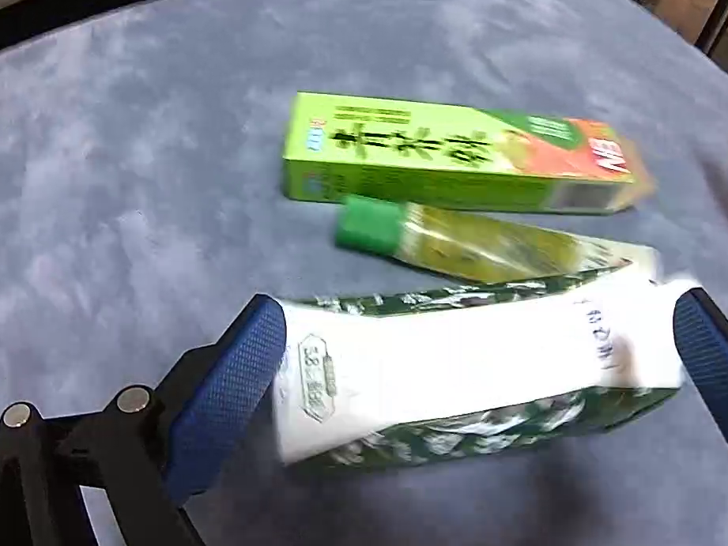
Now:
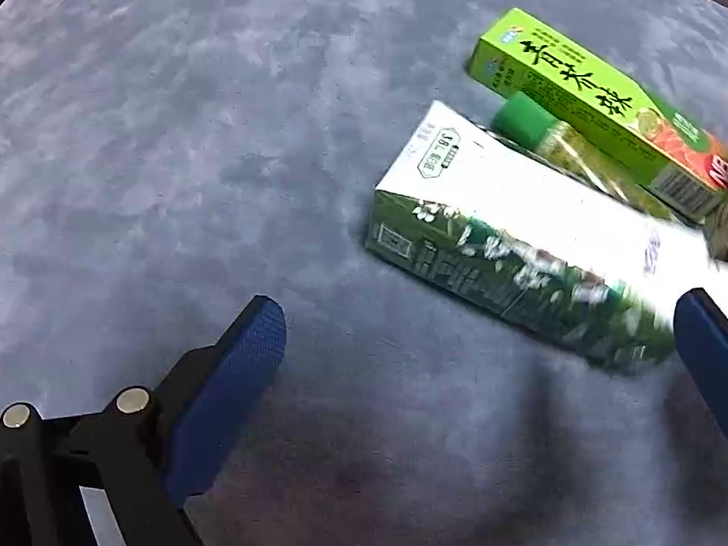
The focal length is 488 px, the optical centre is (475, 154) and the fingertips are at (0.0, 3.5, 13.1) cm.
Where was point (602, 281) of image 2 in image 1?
[572, 396]
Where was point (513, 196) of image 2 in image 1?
[425, 370]
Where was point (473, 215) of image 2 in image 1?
[400, 424]
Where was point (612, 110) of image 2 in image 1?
[471, 160]
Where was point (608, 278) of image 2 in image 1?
[574, 389]
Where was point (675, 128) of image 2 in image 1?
[539, 136]
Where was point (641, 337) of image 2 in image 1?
[628, 408]
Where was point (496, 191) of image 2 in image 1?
[404, 376]
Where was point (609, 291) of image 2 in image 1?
[584, 398]
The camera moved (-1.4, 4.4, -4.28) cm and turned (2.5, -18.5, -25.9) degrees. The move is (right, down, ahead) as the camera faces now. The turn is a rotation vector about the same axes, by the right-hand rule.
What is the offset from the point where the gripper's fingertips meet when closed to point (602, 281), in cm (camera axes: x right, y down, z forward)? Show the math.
In image 1: (572, 396)
Lens distortion: too large to triangulate
Estimated depth ≈ 14.8 cm
Right of the camera ≈ 4.1 cm
Down from the camera ≈ 4.1 cm
From the fingertips = (right, down, depth) − fingertips = (4.1, 4.1, 14.8) − (0.0, 3.5, 13.1) = (4.1, 0.6, 1.7) cm
Between the fingers? maybe
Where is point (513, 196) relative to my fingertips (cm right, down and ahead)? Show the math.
In image 1: (425, 370)
Lens distortion: large, but it has little effect on this depth
With the camera's turn undone = (425, 370) rotated by (-2.5, 18.5, 25.9) degrees = (483, 384)
Parallax in y = 384 − 196 = 188 px
Pixels from centre = 384 − 154 = 230 px
Depth = (focal length × move down − pixels from centre × move ahead) ÷ parallax = (488 × 4.4 − 230 × (-4.28)) ÷ 188 = (2147.2 − (-984.4)) ÷ 188 = 3131.6 ÷ 188 = 16.7 cm
Right of the camera = (x − centre x) × depth ÷ focal length = (513 − 475) × 16.7 ÷ 488 = 1.3 cm
Down from the camera = (y − centre y) × depth ÷ focal length = (196 − 154) × 16.7 ÷ 488 = 1.4 cm
From the fingertips = (right, down, depth) − fingertips = (1.3, 1.4, 16.7) − (0.0, 3.5, 13.1) = (1.3, -2.1, 3.6) cm
Between the fingers? no
